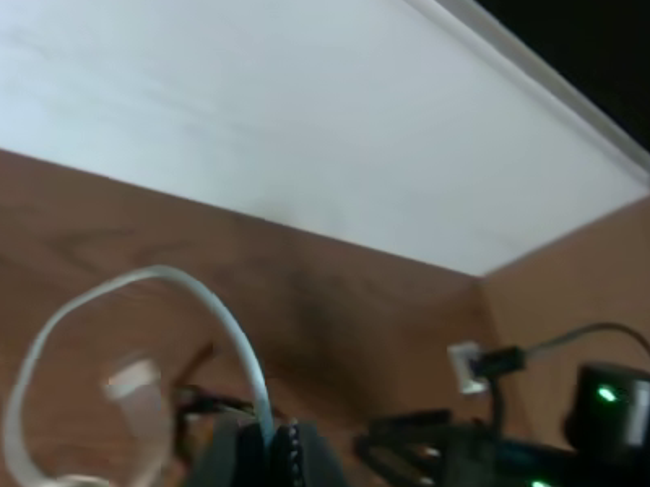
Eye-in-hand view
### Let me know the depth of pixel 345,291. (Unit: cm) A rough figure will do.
Close to 83 cm.

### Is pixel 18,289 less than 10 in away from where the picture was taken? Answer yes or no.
No.

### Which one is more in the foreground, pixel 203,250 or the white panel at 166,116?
That's the white panel at 166,116.

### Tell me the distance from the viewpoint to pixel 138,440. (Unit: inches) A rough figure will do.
Close to 19 in.

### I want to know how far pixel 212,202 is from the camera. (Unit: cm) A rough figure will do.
Looks like 70 cm.

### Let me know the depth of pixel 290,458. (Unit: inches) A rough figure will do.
Depth: 3 in.

